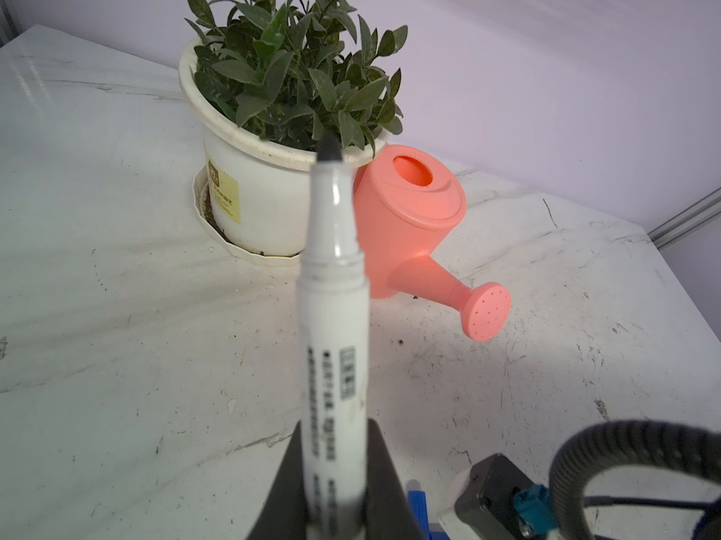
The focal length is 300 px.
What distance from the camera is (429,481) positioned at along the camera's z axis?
261 mm

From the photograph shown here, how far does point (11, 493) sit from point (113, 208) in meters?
0.217

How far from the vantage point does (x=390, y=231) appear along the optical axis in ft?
0.867

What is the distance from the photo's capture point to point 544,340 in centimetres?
40.2

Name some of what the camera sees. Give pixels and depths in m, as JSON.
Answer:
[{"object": "white pen", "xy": [333, 327], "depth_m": 0.051}]

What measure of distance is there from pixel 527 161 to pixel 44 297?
67.7 centimetres

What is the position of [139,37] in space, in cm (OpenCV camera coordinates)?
(-30.4, -30.0, 39.1)

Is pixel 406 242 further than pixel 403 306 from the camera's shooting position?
No

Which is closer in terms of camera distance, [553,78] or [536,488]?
[536,488]

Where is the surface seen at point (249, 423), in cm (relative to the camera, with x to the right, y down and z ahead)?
(-8.7, 11.2, 23.3)

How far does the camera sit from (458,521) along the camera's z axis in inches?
6.39

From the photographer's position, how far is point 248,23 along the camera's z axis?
0.623ft

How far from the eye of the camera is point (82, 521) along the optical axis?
0.173 m

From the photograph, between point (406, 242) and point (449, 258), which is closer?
point (406, 242)

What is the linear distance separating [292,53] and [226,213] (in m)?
0.150

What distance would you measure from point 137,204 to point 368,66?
25.4cm

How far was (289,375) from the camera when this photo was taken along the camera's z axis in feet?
0.863

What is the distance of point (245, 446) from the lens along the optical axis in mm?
224
